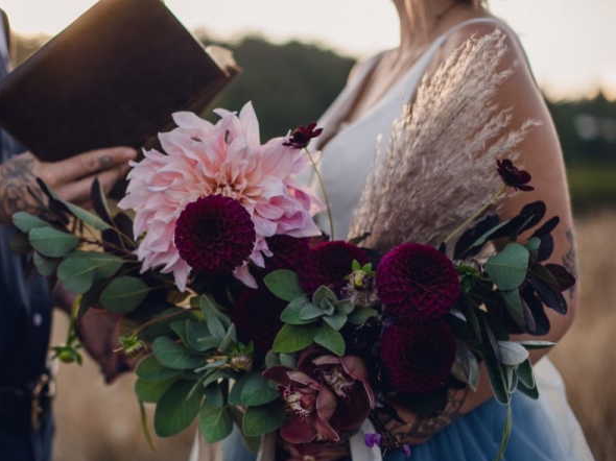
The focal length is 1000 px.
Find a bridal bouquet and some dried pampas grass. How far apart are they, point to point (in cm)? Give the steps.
Bridal bouquet: pixel (310, 292), depth: about 89.7 cm
Dried pampas grass: pixel (441, 152), depth: about 91.4 cm
Difference across the image: about 17.5 cm
Depth difference = 91.4 - 89.7 = 1.7 cm
Distance = sqrt(difference across the image^2 + depth difference^2) = sqrt(17.5^2 + 1.7^2) = 17.6 cm
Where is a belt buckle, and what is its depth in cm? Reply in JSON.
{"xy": [38, 398], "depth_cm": 120.4}
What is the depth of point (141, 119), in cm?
107.3
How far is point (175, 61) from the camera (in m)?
1.04
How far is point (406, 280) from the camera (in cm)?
84.8
